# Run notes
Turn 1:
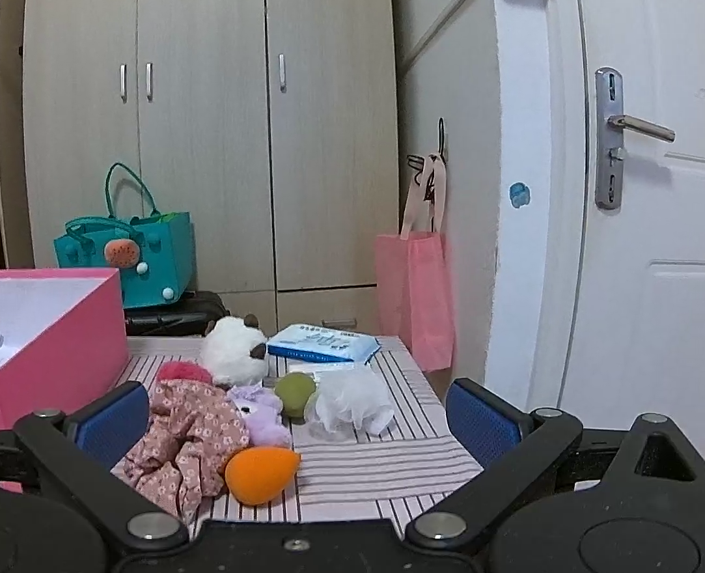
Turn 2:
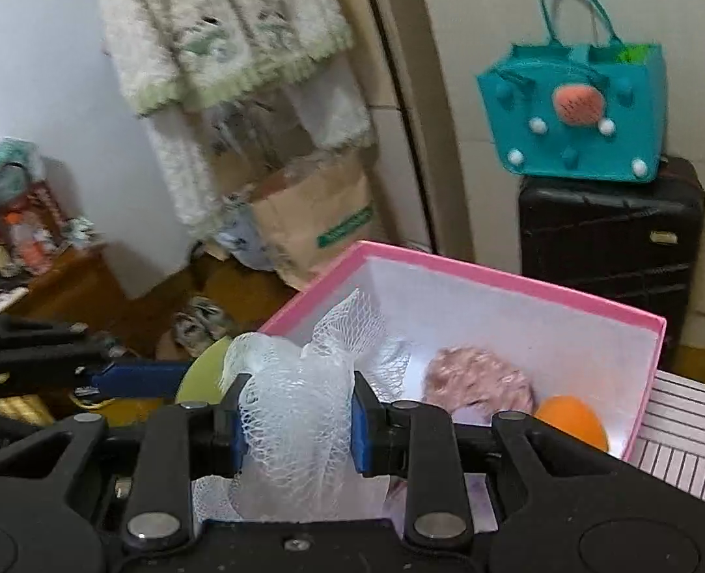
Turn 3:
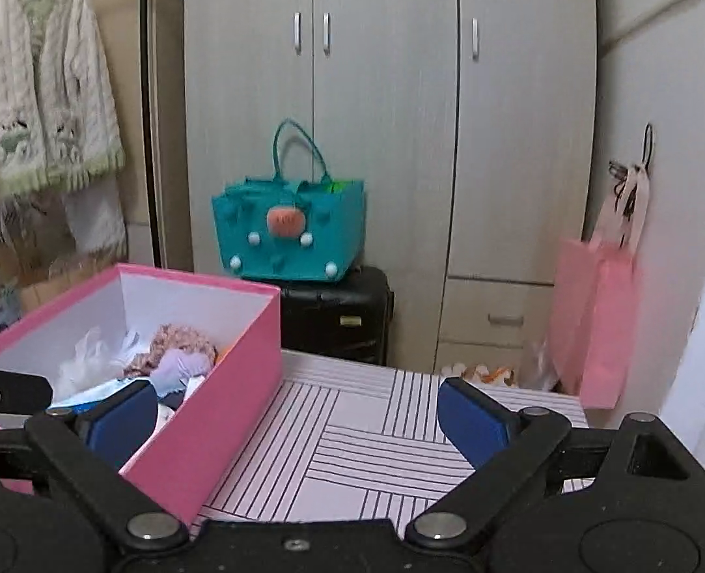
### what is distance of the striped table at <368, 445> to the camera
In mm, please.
427 mm.

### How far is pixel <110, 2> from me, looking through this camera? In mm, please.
1143 mm.

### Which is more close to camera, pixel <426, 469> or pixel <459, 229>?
Pixel <426, 469>.

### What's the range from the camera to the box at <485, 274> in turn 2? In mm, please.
268 mm.

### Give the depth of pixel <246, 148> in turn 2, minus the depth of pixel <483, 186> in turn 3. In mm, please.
396 mm.

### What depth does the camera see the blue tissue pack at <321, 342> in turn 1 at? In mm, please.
567 mm.

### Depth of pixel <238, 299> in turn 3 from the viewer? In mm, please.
488 mm.

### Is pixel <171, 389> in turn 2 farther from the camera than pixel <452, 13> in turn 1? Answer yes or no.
No.

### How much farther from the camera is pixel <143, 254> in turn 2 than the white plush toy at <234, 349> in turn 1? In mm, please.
1108 mm.

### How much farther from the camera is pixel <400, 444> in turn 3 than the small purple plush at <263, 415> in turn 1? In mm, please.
72 mm.

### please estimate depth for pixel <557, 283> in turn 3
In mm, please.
1000 mm.

